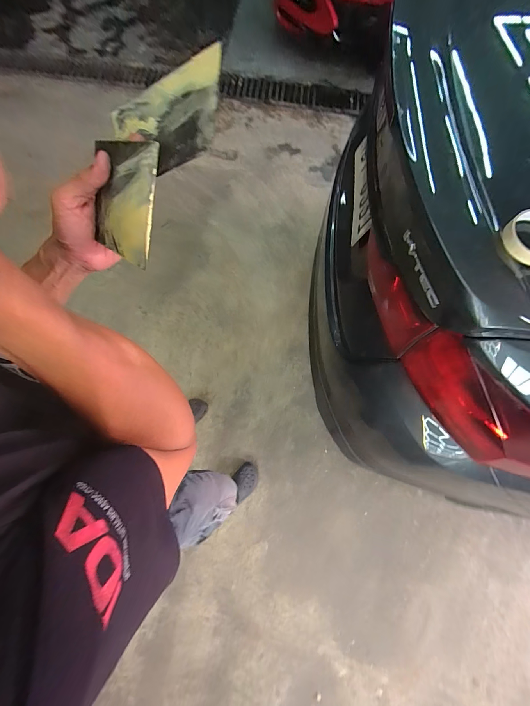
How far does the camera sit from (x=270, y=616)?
1143 mm

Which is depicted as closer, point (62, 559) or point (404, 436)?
point (62, 559)

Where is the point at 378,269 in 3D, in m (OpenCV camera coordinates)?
(0.252, -0.185, 0.639)

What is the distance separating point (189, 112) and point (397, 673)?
1748 millimetres

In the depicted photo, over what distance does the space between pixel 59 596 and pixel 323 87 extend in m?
2.931

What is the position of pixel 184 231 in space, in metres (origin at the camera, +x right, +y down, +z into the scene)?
(-0.479, -0.720, 1.708)

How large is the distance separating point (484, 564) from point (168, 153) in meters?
1.774

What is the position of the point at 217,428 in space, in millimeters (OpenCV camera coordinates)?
(-228, 365, 1385)

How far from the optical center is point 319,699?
106.9cm

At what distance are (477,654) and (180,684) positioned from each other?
3.761 feet

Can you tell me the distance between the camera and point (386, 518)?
1.252 metres

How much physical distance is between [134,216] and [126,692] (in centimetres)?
165.6

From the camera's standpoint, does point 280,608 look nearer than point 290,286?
Yes

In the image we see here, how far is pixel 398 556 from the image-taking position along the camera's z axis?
1215 millimetres

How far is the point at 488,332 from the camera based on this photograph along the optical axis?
411 mm

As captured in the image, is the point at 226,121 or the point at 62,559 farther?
the point at 226,121

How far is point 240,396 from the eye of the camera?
1.422 m

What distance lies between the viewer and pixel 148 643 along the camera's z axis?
3.621 ft

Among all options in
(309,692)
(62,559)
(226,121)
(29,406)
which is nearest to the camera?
(62,559)

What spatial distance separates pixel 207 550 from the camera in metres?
1.206

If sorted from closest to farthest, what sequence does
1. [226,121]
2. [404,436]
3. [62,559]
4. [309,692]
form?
[62,559], [404,436], [309,692], [226,121]

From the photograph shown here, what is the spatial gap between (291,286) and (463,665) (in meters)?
1.767

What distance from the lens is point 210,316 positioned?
5.144 feet
